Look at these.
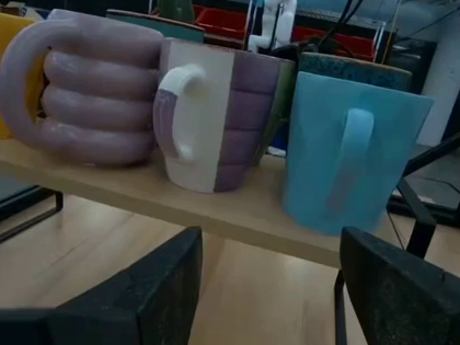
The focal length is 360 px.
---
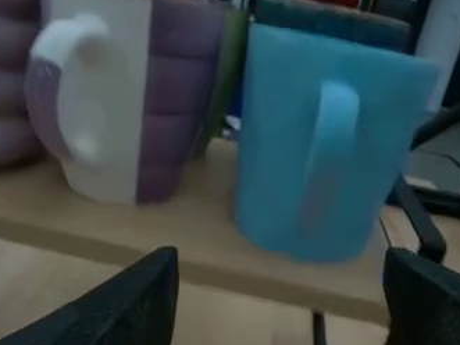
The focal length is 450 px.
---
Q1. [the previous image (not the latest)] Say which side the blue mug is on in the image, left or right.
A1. right

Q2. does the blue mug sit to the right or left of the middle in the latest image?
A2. right

